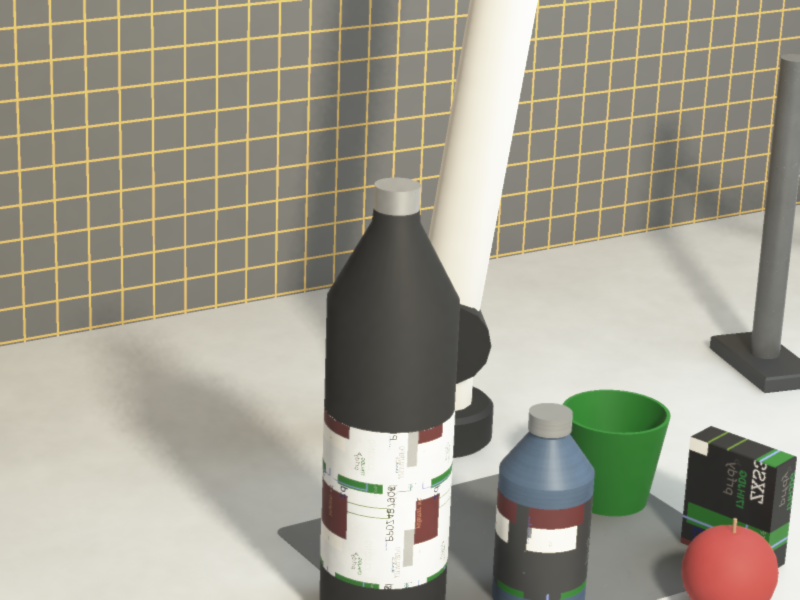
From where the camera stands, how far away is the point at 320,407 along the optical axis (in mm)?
1784

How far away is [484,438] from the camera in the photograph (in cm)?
170.9

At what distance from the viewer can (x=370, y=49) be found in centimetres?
198.2

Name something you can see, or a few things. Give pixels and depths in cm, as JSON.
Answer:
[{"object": "bottle", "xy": [543, 512], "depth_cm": 143.1}, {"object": "box", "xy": [738, 488], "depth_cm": 152.5}]

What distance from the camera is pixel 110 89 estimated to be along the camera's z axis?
6.088ft

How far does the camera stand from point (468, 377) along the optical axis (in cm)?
167.9

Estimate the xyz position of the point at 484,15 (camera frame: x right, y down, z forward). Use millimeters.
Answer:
(64, -215, 1589)

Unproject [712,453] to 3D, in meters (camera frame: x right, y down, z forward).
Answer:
(0.228, 0.112, 1.533)

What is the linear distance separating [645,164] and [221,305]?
50.1cm

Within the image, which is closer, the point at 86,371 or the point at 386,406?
the point at 386,406

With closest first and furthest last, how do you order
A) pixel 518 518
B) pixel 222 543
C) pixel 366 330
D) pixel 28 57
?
1. pixel 366 330
2. pixel 518 518
3. pixel 222 543
4. pixel 28 57

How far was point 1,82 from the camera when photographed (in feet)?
5.91

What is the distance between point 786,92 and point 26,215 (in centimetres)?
67.0

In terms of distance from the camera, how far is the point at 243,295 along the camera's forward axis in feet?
6.56

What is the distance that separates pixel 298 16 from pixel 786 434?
584mm

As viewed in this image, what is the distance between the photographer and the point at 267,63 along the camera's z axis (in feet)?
6.33

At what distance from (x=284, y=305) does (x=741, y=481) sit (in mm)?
611

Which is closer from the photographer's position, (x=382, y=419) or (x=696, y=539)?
(x=382, y=419)
